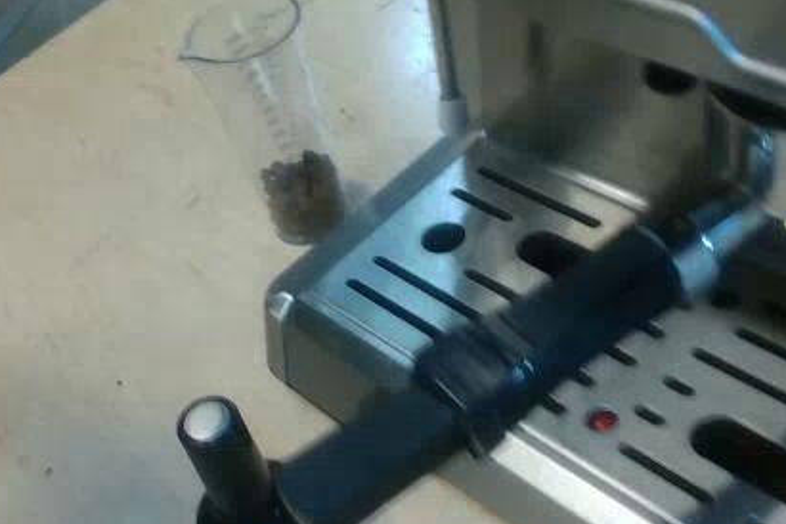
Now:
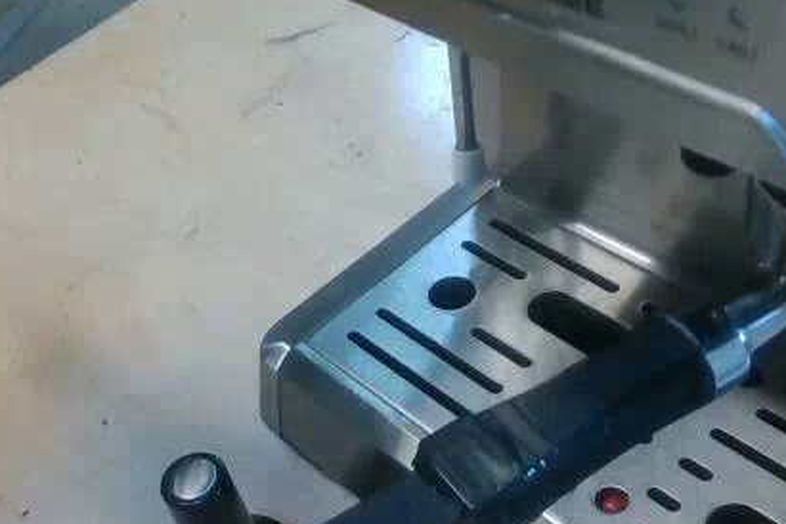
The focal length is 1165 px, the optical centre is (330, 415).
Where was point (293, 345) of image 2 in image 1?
[295, 295]
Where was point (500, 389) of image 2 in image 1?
hidden
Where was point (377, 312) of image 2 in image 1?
[374, 259]
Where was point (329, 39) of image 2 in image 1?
[317, 10]
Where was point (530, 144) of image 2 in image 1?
[512, 92]
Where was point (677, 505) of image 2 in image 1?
[663, 421]
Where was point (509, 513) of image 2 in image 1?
[500, 413]
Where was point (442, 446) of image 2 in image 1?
[437, 358]
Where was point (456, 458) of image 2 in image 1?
[449, 366]
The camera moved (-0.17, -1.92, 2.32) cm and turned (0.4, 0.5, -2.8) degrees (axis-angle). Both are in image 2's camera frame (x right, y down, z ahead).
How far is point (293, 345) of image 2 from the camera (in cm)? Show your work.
Match in image 1: (295, 295)
Lens distortion: small
With the camera's turn undone = (295, 295) rotated by (-0.4, -0.5, 2.8) degrees = (291, 301)
Parallax in y = 301 - 345 = -44 px
Pixels from centre = 301 - 415 = -114 px
Depth = (focal length * move down - pixels from centre * move ahead) / parallax = (1165 * (-1.92) - (-114) * 2.32) / (-44) = (-2236.8 - (-264.48)) / (-44) = -1972.32 / (-44) = 44.8 cm
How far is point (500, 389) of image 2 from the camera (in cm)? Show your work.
Match in image 1: hidden, so can't triangulate
Depth by eye ≈ 42.4 cm
